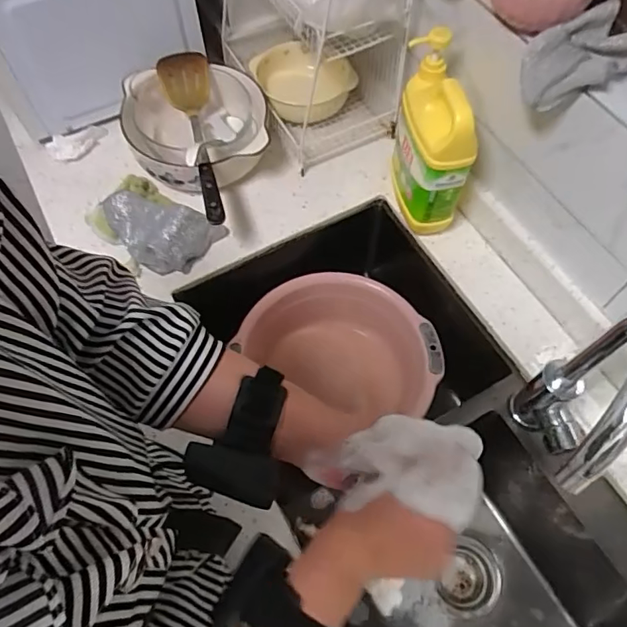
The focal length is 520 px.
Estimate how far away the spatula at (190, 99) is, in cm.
79.0
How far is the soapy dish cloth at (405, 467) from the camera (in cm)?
39.3
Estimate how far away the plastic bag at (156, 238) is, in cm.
77.4
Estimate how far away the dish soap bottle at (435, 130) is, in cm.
71.0
